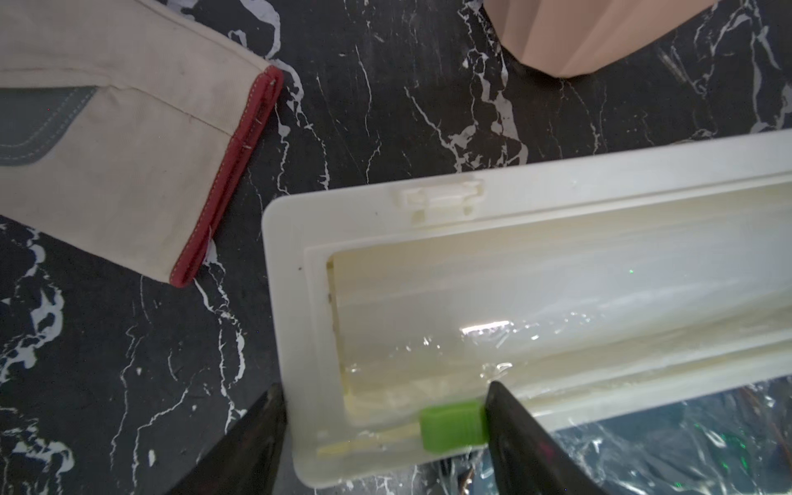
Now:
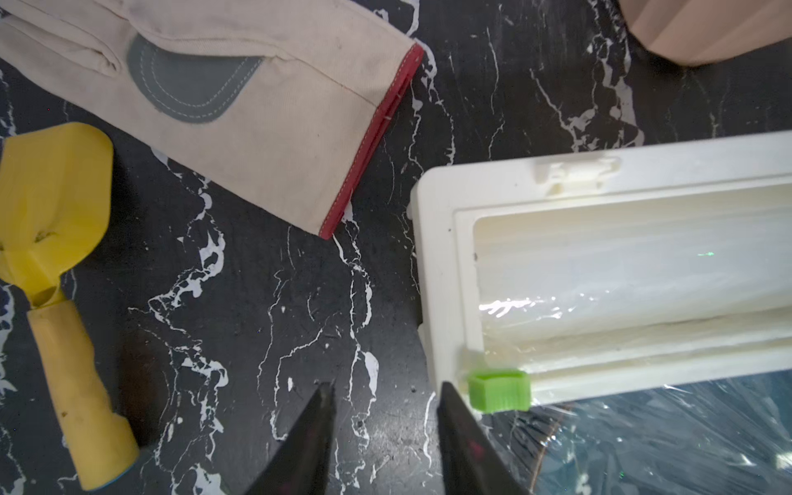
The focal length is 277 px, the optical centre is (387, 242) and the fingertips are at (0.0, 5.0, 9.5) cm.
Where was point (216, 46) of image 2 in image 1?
[32, 77]
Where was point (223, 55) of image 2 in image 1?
[43, 87]
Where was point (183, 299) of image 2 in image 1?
[13, 372]
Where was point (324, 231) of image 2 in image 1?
[175, 279]
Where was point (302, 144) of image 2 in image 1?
[146, 183]
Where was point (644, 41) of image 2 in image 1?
[516, 55]
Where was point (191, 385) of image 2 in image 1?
[26, 475]
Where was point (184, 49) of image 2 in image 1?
out of view
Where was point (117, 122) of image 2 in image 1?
out of view
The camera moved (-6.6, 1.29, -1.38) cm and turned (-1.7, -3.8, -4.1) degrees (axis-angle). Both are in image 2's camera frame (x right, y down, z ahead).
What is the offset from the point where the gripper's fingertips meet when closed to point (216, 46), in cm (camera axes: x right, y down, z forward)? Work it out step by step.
Same point in image 1: (32, 77)
Lens distortion: small
Corrected for the turn = (32, 77) rotated by (1.7, 3.8, 4.1) degrees = (83, 56)
Parallax in x = 83 - 216 = -133 px
Pixels from centre = 83 - 387 = -304 px
Depth = (focal length · move right - pixels from centre · move ahead) / parallax = (277 · (-6.6) - (-304) · (-1.38)) / (-133) = (-1828.2 - 419.52) / (-133) = -2247.72 / (-133) = 16.9 cm
Right of the camera ≈ -10.4 cm
Down from the camera ≈ -11.2 cm
From the fingertips = (right, down, depth) - fingertips = (-10.4, -11.2, 16.9) - (0.0, 5.0, 9.5) = (-10.4, -16.2, 7.4) cm
Between the fingers? no
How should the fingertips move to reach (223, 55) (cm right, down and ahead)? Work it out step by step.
Same point in image 1: (43, 87)
Lens distortion: small
Corrected for the turn = (43, 87) rotated by (1.7, 3.8, 4.1) degrees = (92, 66)
Parallax in x = 92 - 223 = -131 px
Pixels from centre = 92 - 387 = -295 px
Depth = (focal length · move right - pixels from centre · move ahead) / parallax = (277 · (-6.6) - (-295) · (-1.38)) / (-131) = (-1828.2 - 407.1) / (-131) = -2235.3 / (-131) = 17.1 cm
Right of the camera ≈ -10.1 cm
Down from the camera ≈ -10.8 cm
From the fingertips = (right, down, depth) - fingertips = (-10.1, -10.8, 17.1) - (0.0, 5.0, 9.5) = (-10.1, -15.8, 7.6) cm
Between the fingers? no
